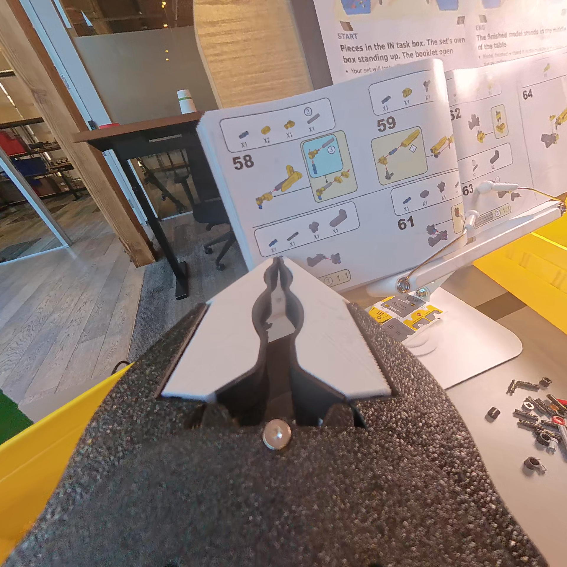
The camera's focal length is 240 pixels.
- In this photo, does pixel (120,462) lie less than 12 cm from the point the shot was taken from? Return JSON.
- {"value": true}
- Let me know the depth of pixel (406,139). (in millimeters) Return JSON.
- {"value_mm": 158}
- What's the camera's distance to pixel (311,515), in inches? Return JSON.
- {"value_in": 1.6}
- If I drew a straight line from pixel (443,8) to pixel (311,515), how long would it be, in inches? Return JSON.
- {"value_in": 11.9}
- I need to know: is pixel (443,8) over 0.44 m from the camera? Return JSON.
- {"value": false}
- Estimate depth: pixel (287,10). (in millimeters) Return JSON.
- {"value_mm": 145}
